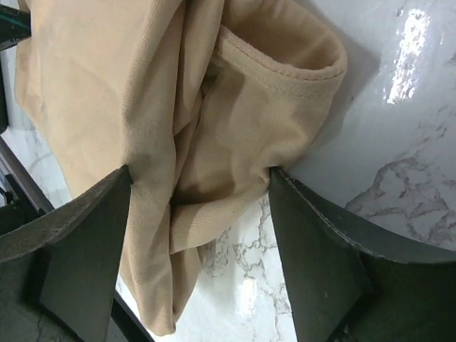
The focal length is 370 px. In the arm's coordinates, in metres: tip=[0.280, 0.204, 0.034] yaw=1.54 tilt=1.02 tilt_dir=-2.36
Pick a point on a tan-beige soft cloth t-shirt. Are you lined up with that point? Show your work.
Tan-beige soft cloth t-shirt: pixel (161, 68)
Going straight down, the gripper lands at: (222, 170)
Offset right in the image ≈ -0.004 m
Offset up in the image ≈ 0.044 m
Image right, in the arm's axes = (cos(yaw), sin(yaw)) = (cos(1.54), sin(1.54)) = (0.031, 1.000)
Image up, in the arm's axes = (-sin(yaw), cos(yaw)) = (-1.000, 0.031)
Move = offset right × image right + offset up × image up = -0.004 × (0.031, 1.000) + 0.044 × (-1.000, 0.031) = (-0.044, -0.003) m
Target = tip + move = (0.280, 0.204) + (-0.044, -0.003) = (0.236, 0.201) m
Length of the move = √((-0.044)² + (-0.003)²) = 0.044 m
Lined up (within 0.02 m)? 0.044 ≥ 0.02, so no
